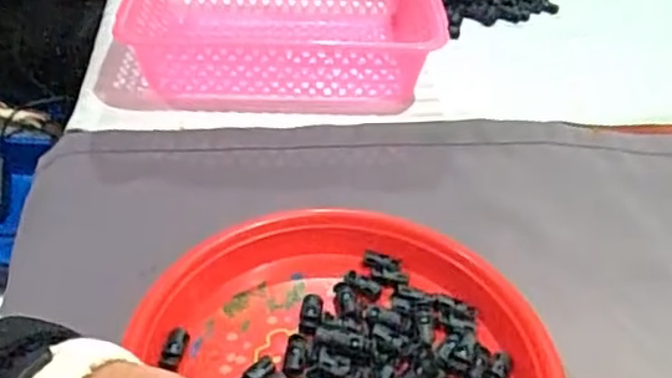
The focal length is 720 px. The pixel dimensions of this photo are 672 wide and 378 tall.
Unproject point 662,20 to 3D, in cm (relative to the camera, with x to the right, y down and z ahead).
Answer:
(37.9, -19.9, 85.4)

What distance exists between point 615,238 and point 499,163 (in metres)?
0.112

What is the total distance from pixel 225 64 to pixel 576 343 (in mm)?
373

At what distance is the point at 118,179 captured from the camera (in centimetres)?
60.9

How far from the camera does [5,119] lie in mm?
1058

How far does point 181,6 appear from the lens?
811 mm

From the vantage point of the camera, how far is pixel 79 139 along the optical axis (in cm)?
62.9

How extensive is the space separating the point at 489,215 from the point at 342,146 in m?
0.140

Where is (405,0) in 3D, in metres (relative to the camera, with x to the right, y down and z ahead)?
(0.076, -0.213, 0.804)

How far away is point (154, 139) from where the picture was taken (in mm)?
635

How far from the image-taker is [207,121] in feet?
2.169

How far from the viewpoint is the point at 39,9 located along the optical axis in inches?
39.37

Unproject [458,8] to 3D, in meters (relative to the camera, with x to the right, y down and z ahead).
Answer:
(0.142, -0.214, 0.844)

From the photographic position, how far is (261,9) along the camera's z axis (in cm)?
82.2

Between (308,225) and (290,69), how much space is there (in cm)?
19.1

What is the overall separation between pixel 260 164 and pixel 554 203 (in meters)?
0.246

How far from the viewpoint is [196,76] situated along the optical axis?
677mm

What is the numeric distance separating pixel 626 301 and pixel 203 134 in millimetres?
364
